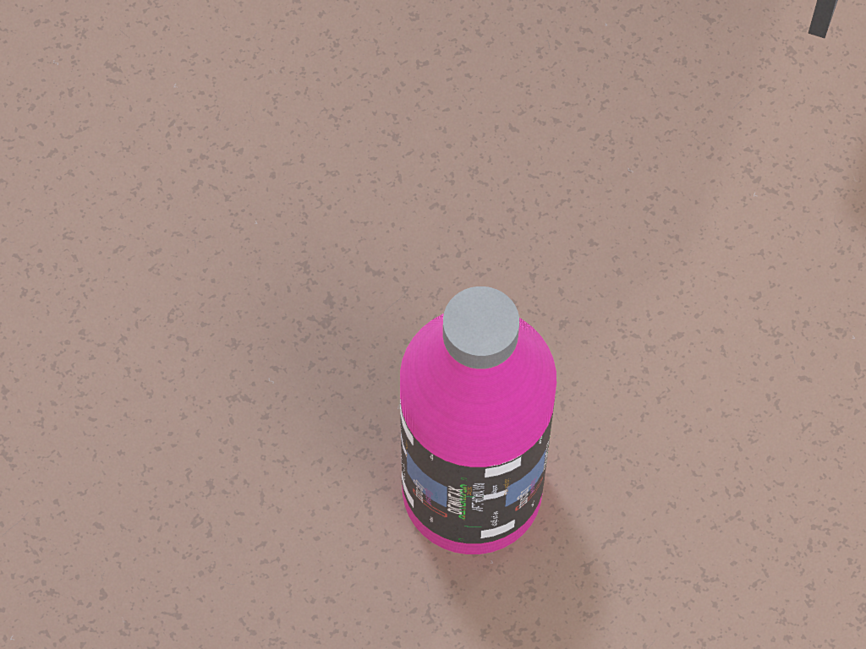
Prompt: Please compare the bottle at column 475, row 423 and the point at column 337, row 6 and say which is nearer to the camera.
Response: the bottle at column 475, row 423

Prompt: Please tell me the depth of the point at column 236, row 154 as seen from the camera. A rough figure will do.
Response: 1.18 m

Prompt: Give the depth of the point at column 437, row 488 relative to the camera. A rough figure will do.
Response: 1.03 m

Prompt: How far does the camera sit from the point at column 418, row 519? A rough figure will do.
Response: 1.09 m

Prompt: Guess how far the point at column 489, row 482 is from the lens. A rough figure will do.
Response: 1.01 m

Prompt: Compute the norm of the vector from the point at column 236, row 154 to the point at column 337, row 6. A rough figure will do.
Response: 0.10 m

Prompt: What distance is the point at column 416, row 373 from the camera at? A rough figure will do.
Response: 0.98 m

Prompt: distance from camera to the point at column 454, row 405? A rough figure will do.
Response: 0.97 m

